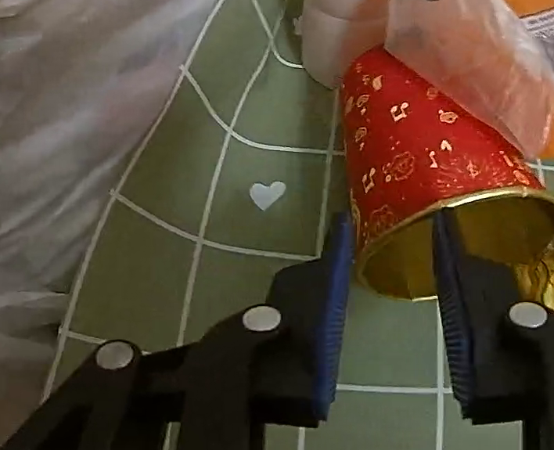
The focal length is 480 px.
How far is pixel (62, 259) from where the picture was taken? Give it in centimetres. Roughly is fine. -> Around 14 centimetres.
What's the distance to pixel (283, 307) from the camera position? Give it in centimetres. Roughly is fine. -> Approximately 9 centimetres.
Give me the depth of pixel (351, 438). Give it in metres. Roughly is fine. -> The depth is 0.16 metres.
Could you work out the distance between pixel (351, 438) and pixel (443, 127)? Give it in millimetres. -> About 111 millimetres.
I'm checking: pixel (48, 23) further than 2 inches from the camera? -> Yep.
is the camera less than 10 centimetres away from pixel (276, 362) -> Yep.
